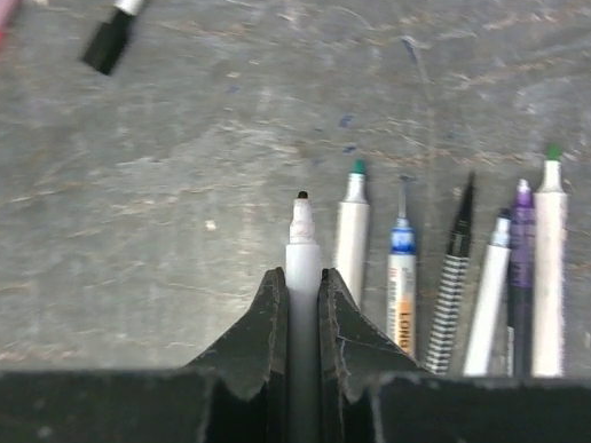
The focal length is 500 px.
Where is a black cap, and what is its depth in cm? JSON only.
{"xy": [107, 45], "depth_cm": 24.7}
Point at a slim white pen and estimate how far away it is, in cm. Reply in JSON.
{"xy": [498, 247], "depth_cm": 21.3}
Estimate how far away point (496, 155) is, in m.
0.217
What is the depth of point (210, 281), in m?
0.248
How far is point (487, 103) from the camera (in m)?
0.217
